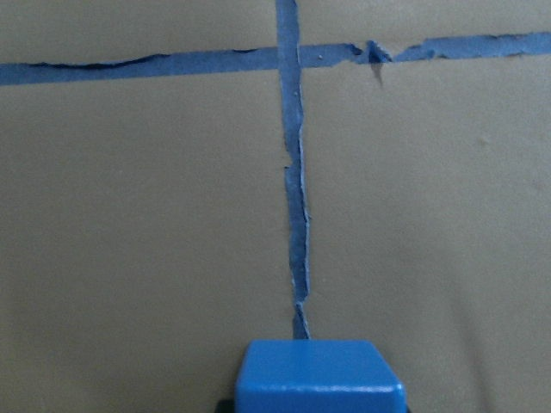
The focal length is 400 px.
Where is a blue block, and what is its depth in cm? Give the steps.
Location: (287, 376)
Edges: (239, 376), (395, 376)
Size in pixels = 395 - 239 = 156 px
Real size ≈ 4.8 cm
Depth = focal length × real size / size in pixels = 400 × 4.8 / 156 = 12.3 cm
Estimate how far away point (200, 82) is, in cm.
17.2
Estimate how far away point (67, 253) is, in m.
0.169
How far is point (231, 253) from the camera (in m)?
0.168
